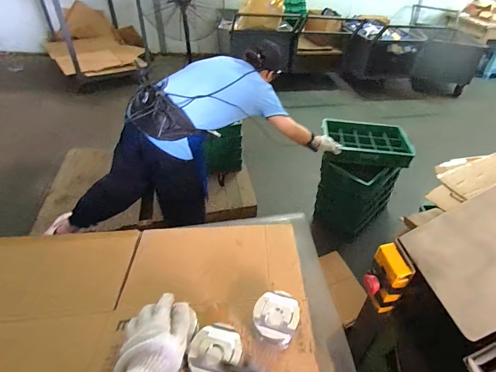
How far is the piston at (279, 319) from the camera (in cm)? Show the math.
Edge pixels: (281, 290), (281, 348)
Real size ≈ 10.7 cm
Size in the image = 348 − 290 = 58 px
Focal length ≈ 290 px
Depth = focal length × real size ÷ size in the image = 290 × 10.7 ÷ 58 = 53.5 cm
